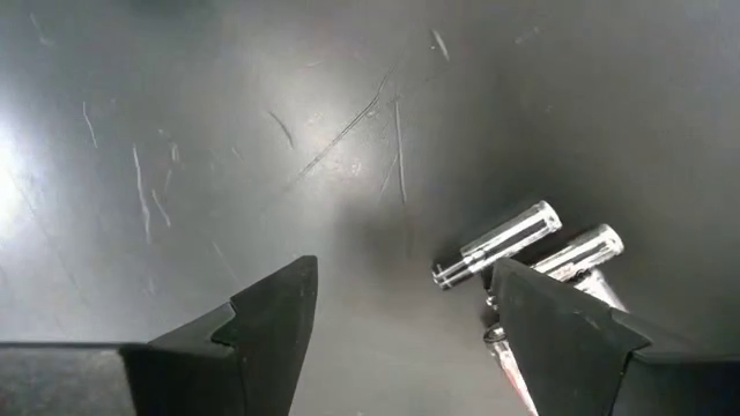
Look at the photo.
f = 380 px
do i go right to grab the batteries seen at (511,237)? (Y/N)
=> Y.
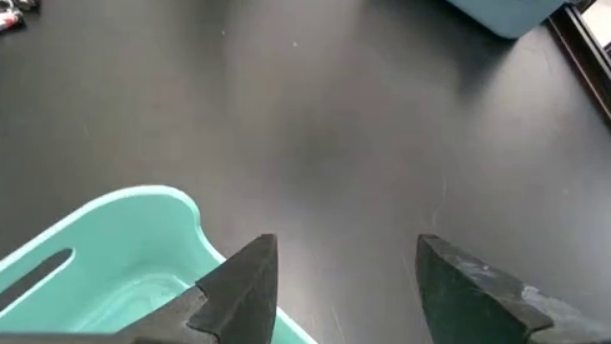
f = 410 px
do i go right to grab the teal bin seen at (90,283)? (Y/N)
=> N.
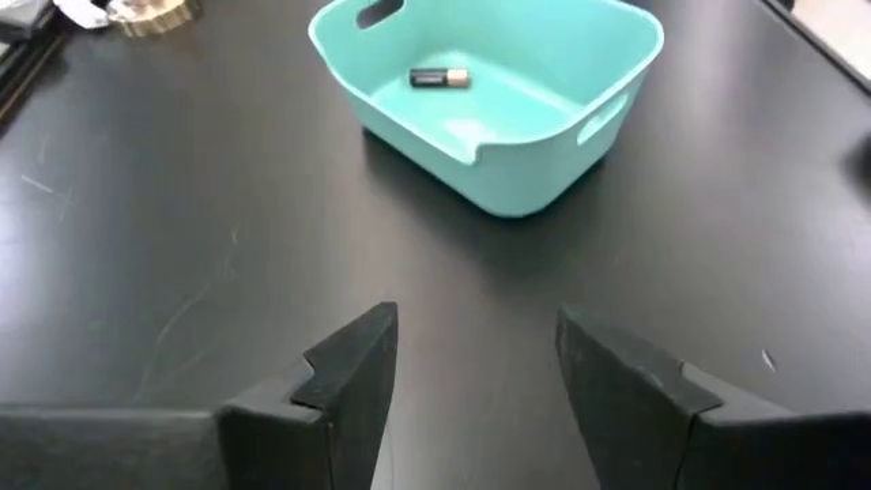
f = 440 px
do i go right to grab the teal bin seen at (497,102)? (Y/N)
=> Y.
